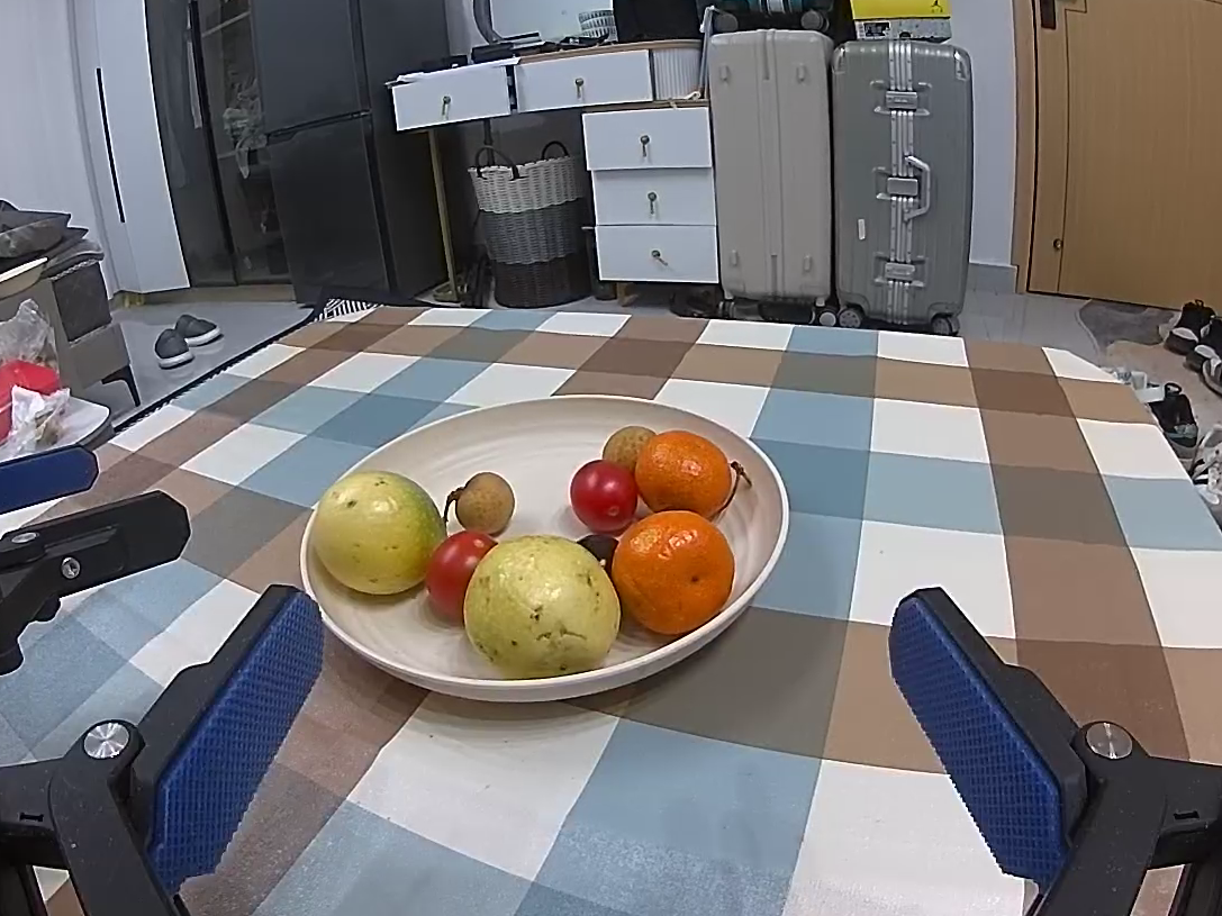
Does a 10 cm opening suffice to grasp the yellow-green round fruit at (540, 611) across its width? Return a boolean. true
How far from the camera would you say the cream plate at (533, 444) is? 41.5 cm
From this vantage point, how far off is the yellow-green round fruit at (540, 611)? 22.5 cm
